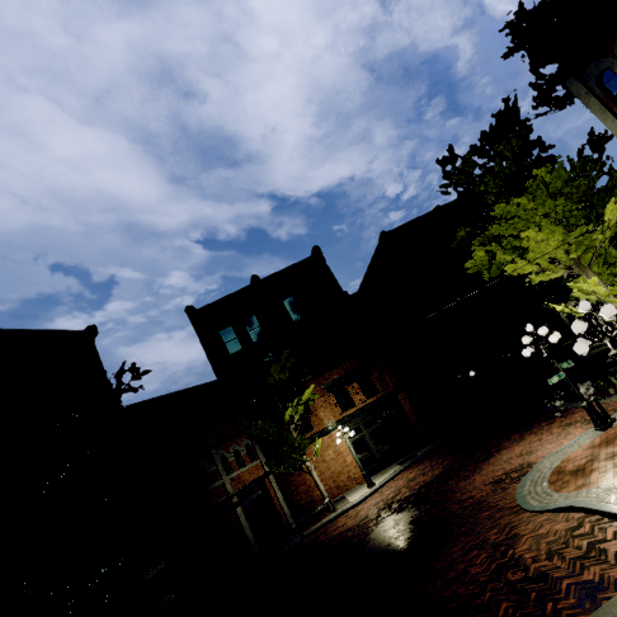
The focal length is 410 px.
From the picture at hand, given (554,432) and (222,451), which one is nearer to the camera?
(554,432)

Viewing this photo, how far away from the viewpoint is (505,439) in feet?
59.4

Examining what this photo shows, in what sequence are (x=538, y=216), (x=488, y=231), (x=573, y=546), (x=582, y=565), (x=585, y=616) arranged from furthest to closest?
(x=488, y=231)
(x=538, y=216)
(x=573, y=546)
(x=582, y=565)
(x=585, y=616)

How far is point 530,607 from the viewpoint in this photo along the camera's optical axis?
7.08 meters

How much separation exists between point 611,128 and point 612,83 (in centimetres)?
109

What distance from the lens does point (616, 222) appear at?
37.7 feet

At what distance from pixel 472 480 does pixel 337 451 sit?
12.0 m

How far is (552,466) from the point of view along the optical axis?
1232cm

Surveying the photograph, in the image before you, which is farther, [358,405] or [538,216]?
[358,405]

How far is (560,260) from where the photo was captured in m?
13.7

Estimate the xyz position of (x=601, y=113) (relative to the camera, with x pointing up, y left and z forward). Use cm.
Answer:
(503, -750, 1055)

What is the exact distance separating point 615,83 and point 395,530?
14.8 m

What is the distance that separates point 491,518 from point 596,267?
8614mm

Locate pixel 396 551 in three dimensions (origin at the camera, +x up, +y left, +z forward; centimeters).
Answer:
(-735, -264, 1262)

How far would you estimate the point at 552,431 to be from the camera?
15.8m

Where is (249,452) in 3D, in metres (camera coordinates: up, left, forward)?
(-8.79, 3.69, 25.05)

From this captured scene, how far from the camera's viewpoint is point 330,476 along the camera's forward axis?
25.6m

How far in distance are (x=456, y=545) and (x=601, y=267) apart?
9.69m

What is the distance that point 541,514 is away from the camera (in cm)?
998

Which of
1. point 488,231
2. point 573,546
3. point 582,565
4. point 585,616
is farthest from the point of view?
point 488,231

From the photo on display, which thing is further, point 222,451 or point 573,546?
point 222,451

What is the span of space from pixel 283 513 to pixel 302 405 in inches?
268

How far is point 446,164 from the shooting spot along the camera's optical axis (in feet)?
47.8
